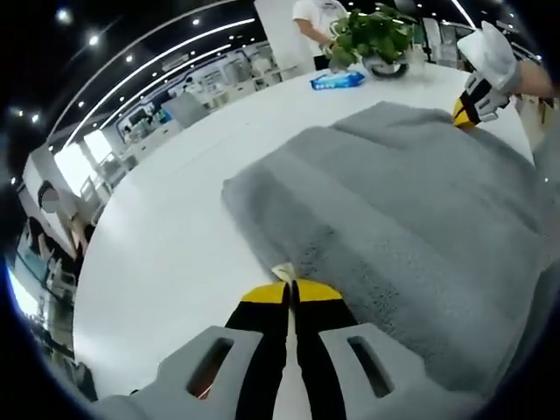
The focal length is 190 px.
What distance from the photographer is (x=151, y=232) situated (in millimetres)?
234

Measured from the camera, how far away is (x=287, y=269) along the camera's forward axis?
125mm

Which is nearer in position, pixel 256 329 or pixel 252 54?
pixel 256 329

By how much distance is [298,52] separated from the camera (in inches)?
90.55

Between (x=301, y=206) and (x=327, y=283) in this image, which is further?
(x=301, y=206)

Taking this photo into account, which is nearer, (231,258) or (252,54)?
(231,258)

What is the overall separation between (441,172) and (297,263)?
0.519 feet

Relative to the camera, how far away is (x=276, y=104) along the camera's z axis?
50.8 cm

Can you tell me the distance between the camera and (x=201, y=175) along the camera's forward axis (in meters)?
0.304

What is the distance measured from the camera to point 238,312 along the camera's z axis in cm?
7.2

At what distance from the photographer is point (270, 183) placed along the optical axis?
195 millimetres

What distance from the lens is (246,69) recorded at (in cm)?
273.6

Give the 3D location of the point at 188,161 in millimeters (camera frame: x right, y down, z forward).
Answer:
(-238, -102, 397)

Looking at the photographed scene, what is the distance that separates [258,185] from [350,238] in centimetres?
11.4

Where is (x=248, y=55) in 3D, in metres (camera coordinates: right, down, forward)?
(-1.109, -4.283, 4.046)

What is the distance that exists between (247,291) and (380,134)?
23.4cm

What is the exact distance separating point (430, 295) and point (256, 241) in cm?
14.1
